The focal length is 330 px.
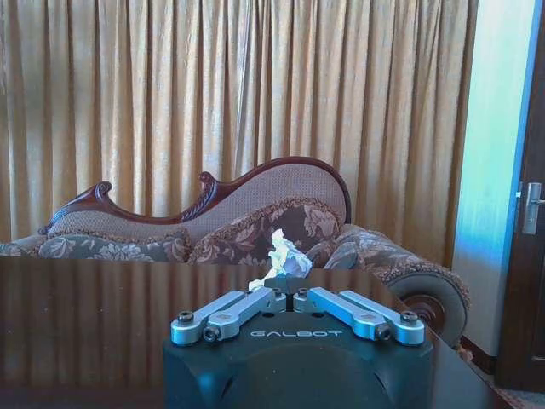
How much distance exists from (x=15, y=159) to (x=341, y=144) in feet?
7.554

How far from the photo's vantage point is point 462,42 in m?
2.354

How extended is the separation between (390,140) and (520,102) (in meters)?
0.914

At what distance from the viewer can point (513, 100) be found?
5.347ft

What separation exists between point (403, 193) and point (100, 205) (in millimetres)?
2003

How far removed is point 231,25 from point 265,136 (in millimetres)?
781

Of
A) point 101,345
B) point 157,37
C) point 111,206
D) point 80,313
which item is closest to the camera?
point 101,345

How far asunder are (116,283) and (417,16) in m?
2.667

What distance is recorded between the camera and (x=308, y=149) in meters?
2.412

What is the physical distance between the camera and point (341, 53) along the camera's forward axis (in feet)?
7.715

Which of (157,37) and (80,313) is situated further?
(157,37)

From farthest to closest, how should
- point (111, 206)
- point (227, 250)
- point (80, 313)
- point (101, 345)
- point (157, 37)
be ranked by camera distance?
1. point (157, 37)
2. point (111, 206)
3. point (227, 250)
4. point (80, 313)
5. point (101, 345)

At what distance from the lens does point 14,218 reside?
91.84 inches

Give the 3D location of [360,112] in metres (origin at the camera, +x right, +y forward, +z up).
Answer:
(0.658, 2.387, 0.681)

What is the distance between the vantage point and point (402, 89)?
239.8 cm

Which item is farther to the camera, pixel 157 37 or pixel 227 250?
pixel 157 37

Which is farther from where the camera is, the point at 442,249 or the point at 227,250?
the point at 442,249

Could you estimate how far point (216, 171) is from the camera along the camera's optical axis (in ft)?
7.671

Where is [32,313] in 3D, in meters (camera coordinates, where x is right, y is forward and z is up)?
(-0.315, 0.440, -0.143)

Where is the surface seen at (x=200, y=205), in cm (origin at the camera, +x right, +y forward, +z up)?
(-38.4, 187.1, 0.6)

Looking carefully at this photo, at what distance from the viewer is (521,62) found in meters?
1.598

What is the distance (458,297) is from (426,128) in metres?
1.748

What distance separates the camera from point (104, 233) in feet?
5.404
